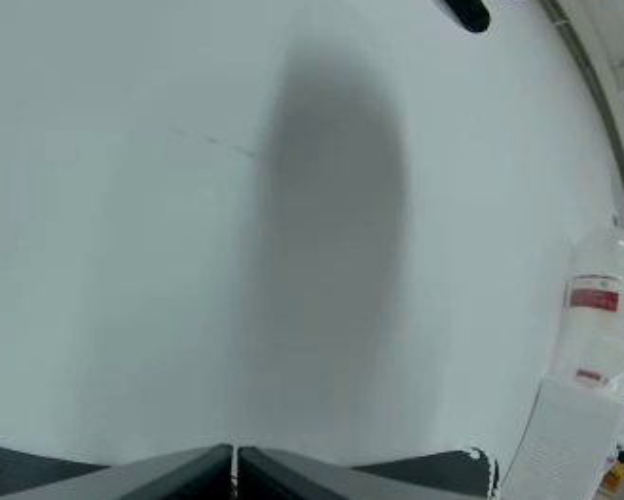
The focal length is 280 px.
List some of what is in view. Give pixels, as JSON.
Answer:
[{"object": "large water bottle", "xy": [604, 303]}]

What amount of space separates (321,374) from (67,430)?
0.30m

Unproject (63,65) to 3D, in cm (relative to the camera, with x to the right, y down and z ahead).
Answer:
(-23.2, -20.9, 20.9)

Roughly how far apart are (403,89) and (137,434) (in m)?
0.59

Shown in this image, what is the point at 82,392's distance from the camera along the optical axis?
19.6 cm

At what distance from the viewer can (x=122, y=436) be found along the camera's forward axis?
0.691 feet

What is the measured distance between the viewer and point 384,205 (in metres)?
0.40

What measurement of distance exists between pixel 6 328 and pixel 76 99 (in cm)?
24.0

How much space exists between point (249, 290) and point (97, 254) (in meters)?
0.16

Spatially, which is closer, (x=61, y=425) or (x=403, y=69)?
(x=61, y=425)

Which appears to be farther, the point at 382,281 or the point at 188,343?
the point at 382,281

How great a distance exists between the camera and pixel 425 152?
0.46m

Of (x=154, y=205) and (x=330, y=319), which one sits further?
(x=330, y=319)

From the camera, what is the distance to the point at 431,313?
0.45 meters

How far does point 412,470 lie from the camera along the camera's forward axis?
1.361 feet

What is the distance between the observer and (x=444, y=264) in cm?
47.2

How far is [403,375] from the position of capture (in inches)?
16.55

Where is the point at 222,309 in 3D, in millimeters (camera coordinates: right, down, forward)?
(-90, 60, 280)
